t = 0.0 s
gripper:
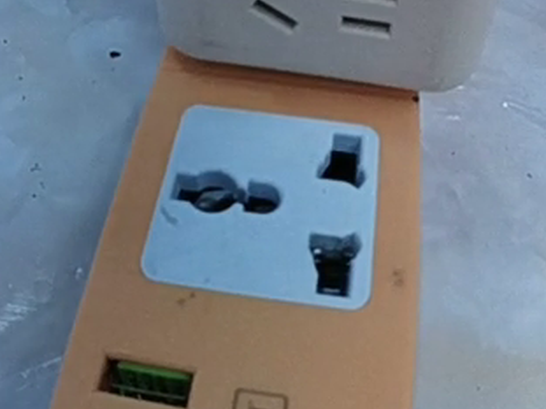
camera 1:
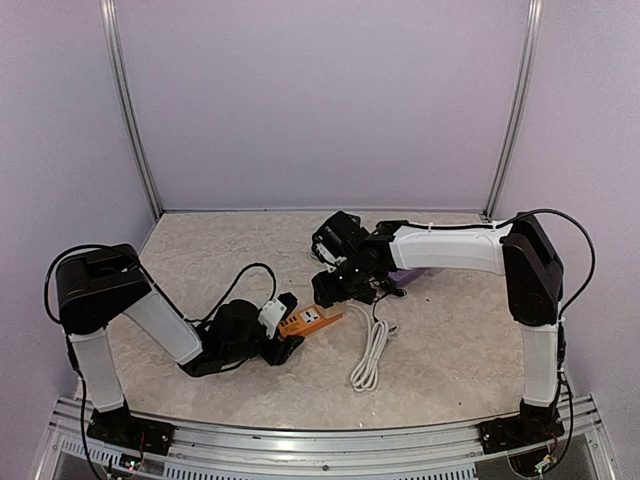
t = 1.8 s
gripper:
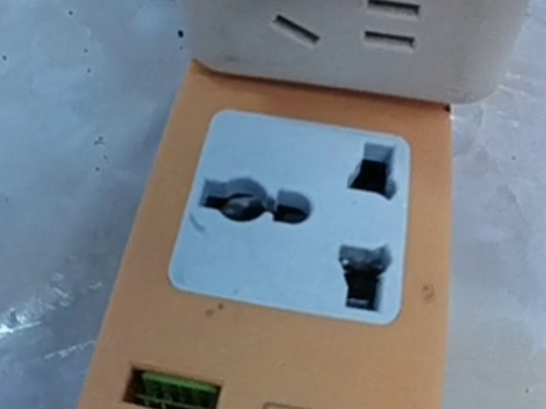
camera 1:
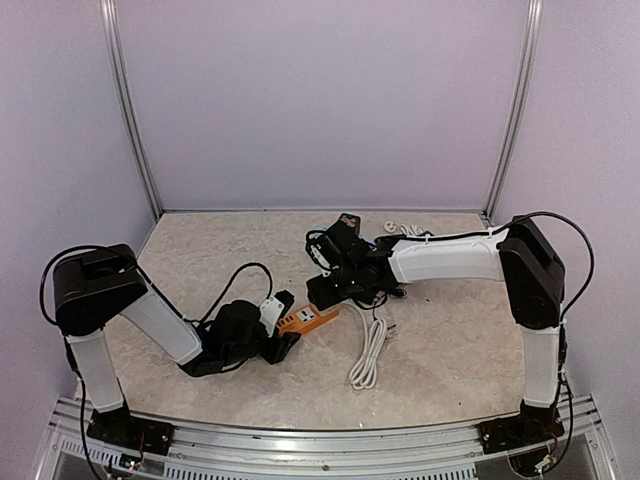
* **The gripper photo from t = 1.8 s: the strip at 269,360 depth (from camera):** 8.2 cm
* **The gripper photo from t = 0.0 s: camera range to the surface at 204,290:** 8.7 cm
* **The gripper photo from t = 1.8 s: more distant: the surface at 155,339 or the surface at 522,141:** the surface at 522,141
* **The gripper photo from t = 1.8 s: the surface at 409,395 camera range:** 8.1 cm
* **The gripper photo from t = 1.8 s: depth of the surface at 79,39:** 15.7 cm
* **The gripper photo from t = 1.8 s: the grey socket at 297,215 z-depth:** 9.8 cm
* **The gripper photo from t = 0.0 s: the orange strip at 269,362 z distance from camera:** 8.1 cm
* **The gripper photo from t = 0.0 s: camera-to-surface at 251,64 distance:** 10.5 cm
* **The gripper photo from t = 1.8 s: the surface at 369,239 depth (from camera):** 9.2 cm
